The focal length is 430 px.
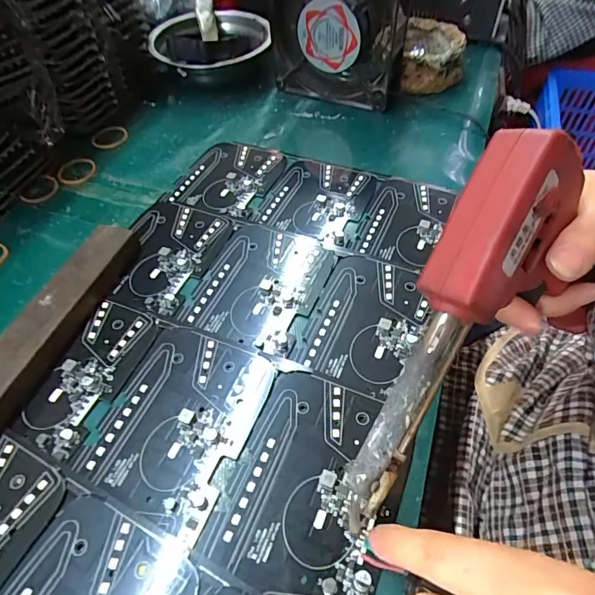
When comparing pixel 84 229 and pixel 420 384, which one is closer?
pixel 420 384

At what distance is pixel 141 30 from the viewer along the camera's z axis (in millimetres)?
426

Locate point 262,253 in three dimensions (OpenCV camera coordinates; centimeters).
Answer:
(-2.4, -3.1, 29.7)

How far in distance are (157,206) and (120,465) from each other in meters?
0.20

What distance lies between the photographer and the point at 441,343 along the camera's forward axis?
0.17 m

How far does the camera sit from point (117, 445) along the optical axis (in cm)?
22.1

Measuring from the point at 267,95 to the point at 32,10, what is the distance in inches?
8.07

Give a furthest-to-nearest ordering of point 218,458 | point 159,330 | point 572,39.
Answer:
point 572,39 → point 159,330 → point 218,458

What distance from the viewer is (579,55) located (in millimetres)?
1092

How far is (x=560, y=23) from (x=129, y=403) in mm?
1328

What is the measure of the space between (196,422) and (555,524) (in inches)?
7.99

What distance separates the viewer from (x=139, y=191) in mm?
347

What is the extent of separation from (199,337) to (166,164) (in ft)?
0.61

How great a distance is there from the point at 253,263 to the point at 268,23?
31.1cm

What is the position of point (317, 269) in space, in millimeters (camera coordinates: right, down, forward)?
(13, -19, 288)

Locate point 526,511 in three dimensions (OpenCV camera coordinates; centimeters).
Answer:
(13.7, 12.8, 25.5)

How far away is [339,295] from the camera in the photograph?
0.894ft

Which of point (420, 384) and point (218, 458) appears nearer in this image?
point (420, 384)

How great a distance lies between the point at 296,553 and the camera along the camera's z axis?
0.19m

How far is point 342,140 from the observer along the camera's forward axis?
15.45 inches

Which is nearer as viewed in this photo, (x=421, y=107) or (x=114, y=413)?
(x=114, y=413)

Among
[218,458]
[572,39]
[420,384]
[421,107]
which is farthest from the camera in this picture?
[572,39]

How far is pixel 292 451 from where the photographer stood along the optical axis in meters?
0.21
